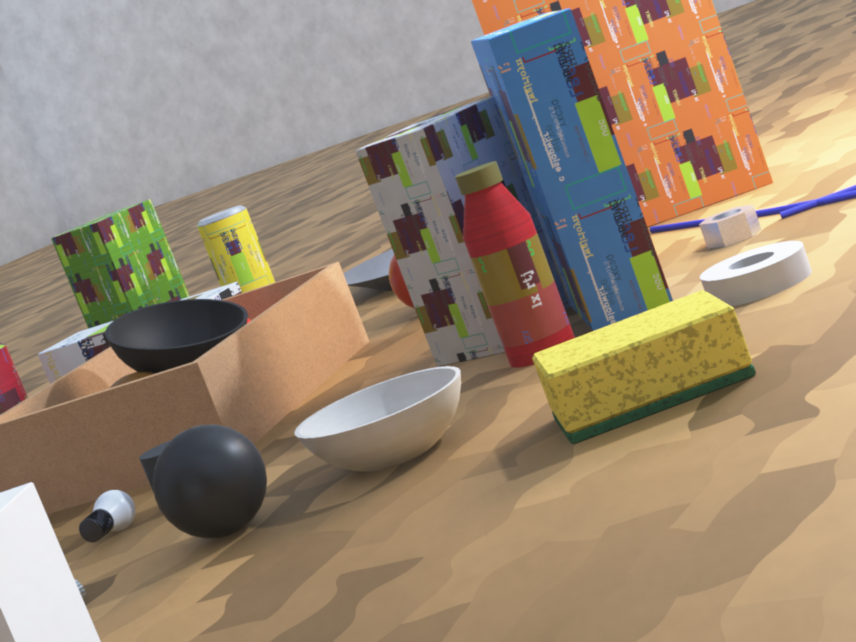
**Question:** What distance is the box located at (573, 167) from the camera at (m)? Answer in a sentence.
**Answer:** The depth is 1.15 meters.

**Question:** What distance is the ball located at (210, 481) from the camera at (m)? Answer in a sentence.
**Answer:** The depth is 0.96 meters.

**Question:** What distance is the bulb located at (108, 516) from the camera at (m)? Answer in a sentence.
**Answer:** The depth is 1.09 meters.

**Question:** What distance is the spot at (250, 312) from the camera at (m)? Answer in a sentence.
**Answer:** The depth is 1.49 meters.

**Question:** What distance is the spot at (367, 113) from the camera at (m)? Answer in a sentence.
**Answer:** The depth is 5.01 meters.

**Question:** What distance is the spot at (513, 209) from the camera at (m)? Answer in a sentence.
**Answer:** The depth is 1.13 meters.

**Question:** How far is the spot at (130, 58) beyond the spot at (742, 377) as seen from the camera (m)? Tell me briefly.
**Answer:** Roughly 4.44 meters farther from the camera.

